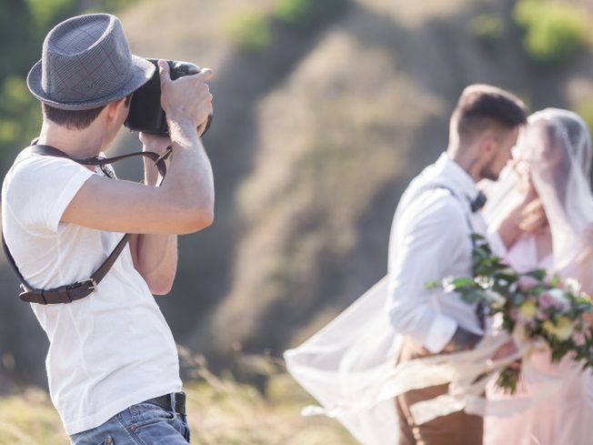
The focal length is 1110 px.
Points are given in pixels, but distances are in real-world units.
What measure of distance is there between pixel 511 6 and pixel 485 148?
96.9 ft

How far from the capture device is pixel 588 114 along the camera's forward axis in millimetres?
28541

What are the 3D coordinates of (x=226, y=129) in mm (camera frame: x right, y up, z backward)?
(-1852, 2437, -29064)

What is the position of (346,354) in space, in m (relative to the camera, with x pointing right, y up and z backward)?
(0.22, -0.59, -4.92)

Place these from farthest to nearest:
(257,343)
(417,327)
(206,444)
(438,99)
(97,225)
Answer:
(438,99)
(257,343)
(206,444)
(417,327)
(97,225)

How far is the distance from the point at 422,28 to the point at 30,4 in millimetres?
14736

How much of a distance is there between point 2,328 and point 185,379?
961cm

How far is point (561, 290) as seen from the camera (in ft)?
13.7

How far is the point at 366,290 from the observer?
80.9ft

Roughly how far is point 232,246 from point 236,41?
7377mm

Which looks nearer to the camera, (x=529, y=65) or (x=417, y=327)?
(x=417, y=327)

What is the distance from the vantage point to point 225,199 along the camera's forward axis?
27.4m

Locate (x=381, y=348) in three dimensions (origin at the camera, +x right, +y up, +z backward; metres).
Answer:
(0.37, -0.55, -4.84)

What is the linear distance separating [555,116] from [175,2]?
2939 cm

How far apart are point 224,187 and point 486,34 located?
8829 mm

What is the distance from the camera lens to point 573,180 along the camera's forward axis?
4679 millimetres

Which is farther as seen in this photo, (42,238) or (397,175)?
(397,175)

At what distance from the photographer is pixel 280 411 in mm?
9953

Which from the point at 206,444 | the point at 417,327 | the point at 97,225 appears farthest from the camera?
the point at 206,444

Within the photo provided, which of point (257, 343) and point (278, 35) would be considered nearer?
point (257, 343)

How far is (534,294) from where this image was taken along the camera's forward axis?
411 centimetres

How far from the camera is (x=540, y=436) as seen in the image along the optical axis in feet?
14.8

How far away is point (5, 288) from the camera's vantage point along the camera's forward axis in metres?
25.4
